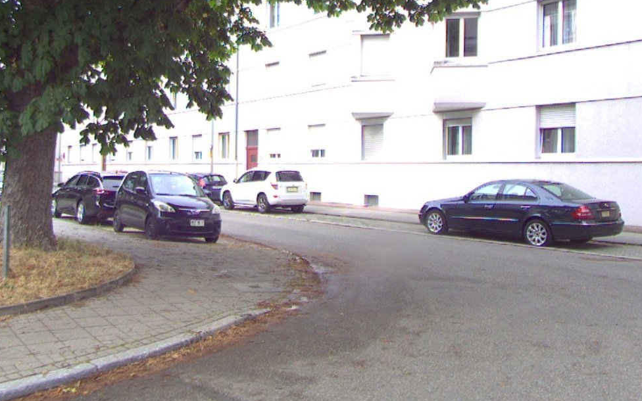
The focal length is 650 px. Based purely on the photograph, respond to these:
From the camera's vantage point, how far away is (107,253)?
838cm

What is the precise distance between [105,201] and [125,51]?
9.92 m

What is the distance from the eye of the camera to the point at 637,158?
59.1 ft

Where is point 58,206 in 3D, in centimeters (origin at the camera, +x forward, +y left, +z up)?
(1951, 828, -22)

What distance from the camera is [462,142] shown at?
22885 millimetres

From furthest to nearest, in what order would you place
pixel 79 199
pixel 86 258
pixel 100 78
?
pixel 79 199 → pixel 86 258 → pixel 100 78

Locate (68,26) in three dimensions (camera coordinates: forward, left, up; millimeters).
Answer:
(7367, 3043, 2016)

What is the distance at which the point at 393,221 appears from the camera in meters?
19.1

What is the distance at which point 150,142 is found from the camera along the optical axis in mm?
41227

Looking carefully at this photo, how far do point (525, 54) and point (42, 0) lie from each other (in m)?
15.8

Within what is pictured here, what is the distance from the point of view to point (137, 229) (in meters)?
14.6

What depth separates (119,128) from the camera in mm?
8964

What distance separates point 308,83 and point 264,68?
387 cm

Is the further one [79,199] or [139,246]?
[79,199]

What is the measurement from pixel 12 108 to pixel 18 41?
828 millimetres

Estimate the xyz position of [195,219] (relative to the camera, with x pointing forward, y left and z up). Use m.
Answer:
(13.64, 2.68, -0.41)

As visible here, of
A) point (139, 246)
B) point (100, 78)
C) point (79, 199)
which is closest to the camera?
point (100, 78)

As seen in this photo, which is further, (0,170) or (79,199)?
(79,199)

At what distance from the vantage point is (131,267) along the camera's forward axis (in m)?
8.12

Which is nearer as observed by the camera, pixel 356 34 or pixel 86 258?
pixel 86 258

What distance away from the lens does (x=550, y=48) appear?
64.4 feet

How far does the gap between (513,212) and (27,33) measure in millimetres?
11742

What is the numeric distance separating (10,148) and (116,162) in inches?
1581
